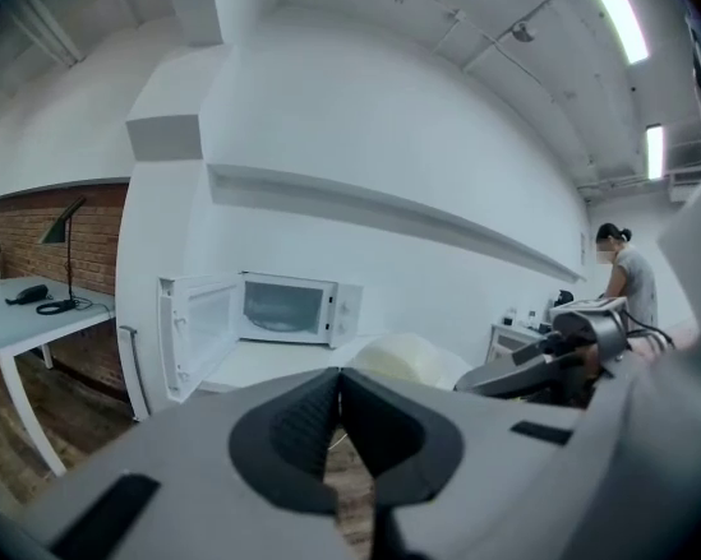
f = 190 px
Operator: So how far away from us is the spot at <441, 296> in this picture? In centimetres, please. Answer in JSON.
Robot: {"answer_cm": 129.4}
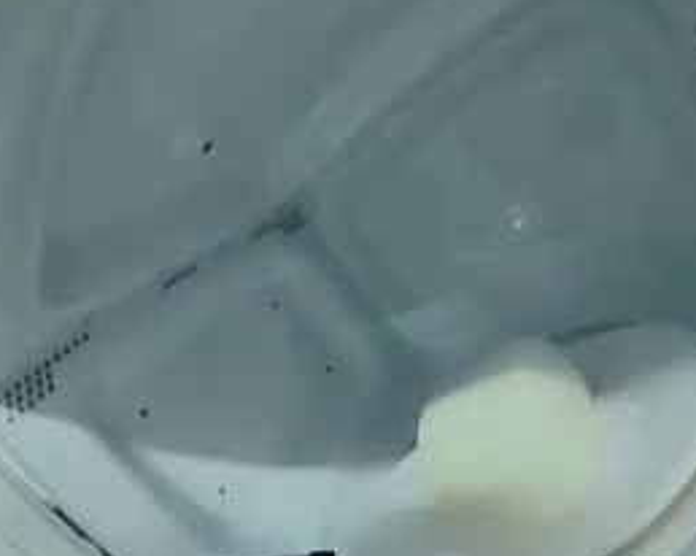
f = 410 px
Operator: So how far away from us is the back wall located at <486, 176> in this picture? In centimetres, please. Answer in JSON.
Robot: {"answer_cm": 26.2}
